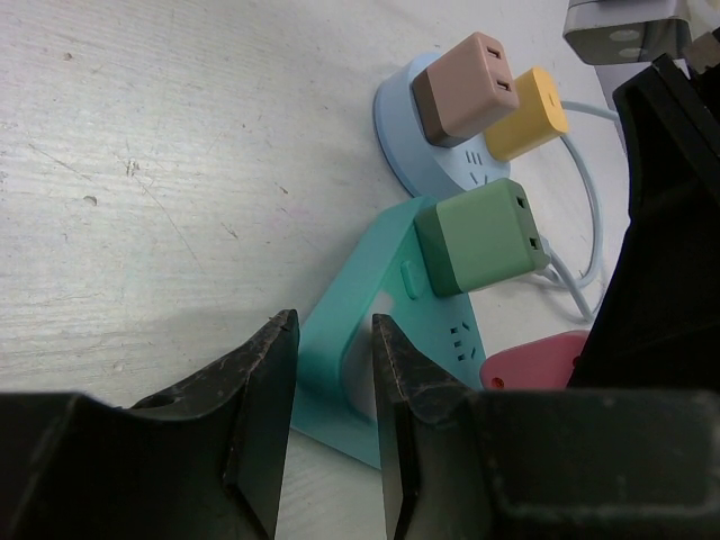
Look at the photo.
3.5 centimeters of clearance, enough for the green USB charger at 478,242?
No

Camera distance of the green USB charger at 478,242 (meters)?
0.181

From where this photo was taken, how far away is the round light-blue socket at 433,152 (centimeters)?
24.2

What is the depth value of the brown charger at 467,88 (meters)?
0.218

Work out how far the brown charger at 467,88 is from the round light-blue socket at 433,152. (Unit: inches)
1.5

